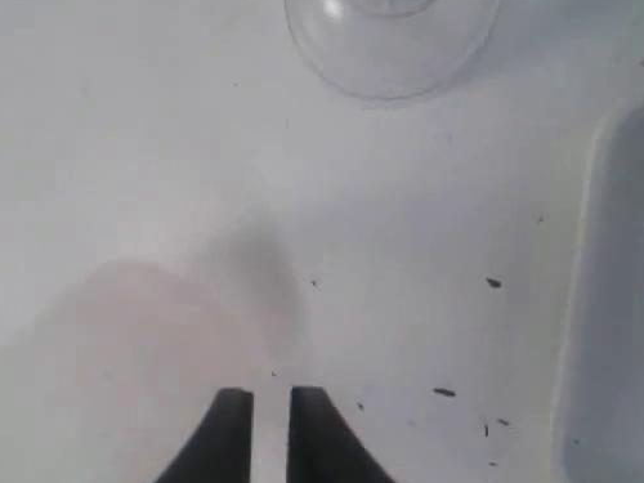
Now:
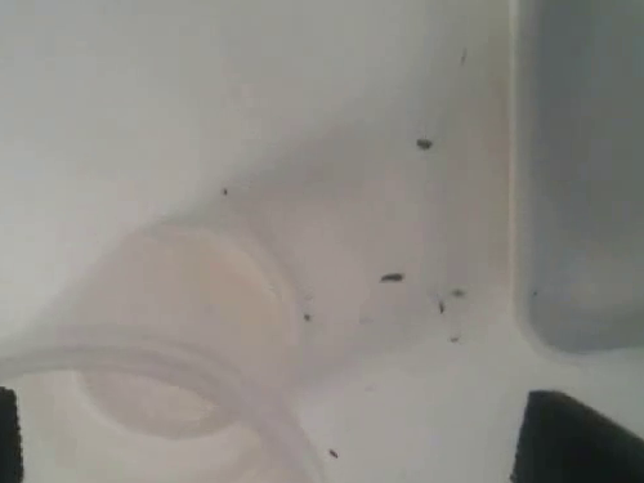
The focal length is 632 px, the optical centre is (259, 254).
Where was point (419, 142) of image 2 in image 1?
[489, 280]
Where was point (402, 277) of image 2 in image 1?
[453, 394]
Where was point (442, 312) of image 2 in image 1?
[486, 434]
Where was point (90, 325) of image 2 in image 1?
[178, 362]
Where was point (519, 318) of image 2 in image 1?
[559, 461]
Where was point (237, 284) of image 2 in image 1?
[305, 360]
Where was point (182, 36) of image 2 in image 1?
[308, 149]
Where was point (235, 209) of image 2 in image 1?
[318, 296]
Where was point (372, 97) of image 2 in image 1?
[457, 229]
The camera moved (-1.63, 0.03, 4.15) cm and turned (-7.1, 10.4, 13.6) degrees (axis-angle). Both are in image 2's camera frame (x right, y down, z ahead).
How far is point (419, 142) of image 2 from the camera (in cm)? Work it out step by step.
In image 1: (489, 280)
Lens distortion: small
Corrected for the turn = (489, 280) rotated by (7.1, -10.4, -13.6) degrees = (359, 163)
Parallax in x = 359 - 419 = -60 px
Pixels from centre = 359 - 259 = 100 px
Depth = (focal length × move right - pixels from centre × move ahead) / parallax = (632 × (-1.63) - 100 × 4.15) / (-60) = (-1030.16 - 415) / (-60) = -1445.16 / (-60) = 24.1 cm
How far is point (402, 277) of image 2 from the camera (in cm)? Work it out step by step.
In image 1: (453, 394)
Lens distortion: small
Corrected for the turn = (453, 394) rotated by (7.1, -10.4, -13.6) degrees = (348, 277)
Parallax in x = 348 - 402 = -54 px
Pixels from centre = 348 - 259 = 89 px
Depth = (focal length × move right - pixels from centre × move ahead) / parallax = (632 × (-1.63) - 89 × 4.15) / (-54) = (-1030.16 - 369.35) / (-54) = -1399.51 / (-54) = 25.9 cm
